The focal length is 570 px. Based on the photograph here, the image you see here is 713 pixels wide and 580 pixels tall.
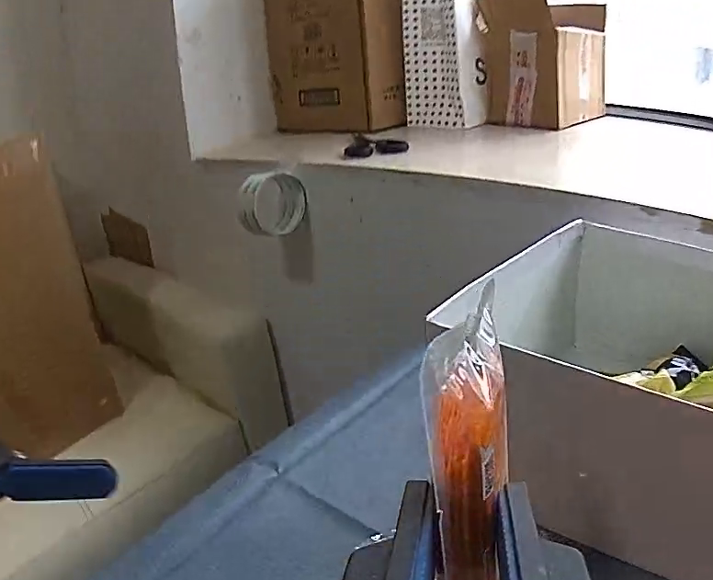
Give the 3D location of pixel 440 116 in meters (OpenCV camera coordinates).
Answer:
(0.123, -0.272, 0.846)

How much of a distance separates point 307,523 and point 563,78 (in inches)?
27.99

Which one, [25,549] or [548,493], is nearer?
[548,493]

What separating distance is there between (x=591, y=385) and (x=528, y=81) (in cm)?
66.9

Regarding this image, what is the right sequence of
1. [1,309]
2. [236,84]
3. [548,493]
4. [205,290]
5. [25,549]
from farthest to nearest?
[205,290]
[236,84]
[1,309]
[25,549]
[548,493]

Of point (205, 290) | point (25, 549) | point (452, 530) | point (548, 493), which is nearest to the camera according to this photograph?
point (452, 530)

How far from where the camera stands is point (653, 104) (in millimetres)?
889

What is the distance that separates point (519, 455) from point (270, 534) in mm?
163

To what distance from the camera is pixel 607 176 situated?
0.523 meters

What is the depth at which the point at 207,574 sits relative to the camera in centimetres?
30.5

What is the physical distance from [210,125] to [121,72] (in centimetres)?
27.0

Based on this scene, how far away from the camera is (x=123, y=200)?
1.170m

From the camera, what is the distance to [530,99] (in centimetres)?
79.4

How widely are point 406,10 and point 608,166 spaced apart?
17.24 inches

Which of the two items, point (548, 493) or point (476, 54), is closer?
point (548, 493)

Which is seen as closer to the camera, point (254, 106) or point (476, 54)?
point (476, 54)

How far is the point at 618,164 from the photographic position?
0.569 meters

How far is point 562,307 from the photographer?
439mm

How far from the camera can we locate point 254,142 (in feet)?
3.035

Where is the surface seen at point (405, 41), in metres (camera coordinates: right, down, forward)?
(0.063, -0.393, 0.833)

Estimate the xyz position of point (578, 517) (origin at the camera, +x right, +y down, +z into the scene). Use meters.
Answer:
(0.120, 0.125, 0.275)

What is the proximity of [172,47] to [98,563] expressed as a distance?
2.607ft

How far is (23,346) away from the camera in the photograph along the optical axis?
0.772 metres
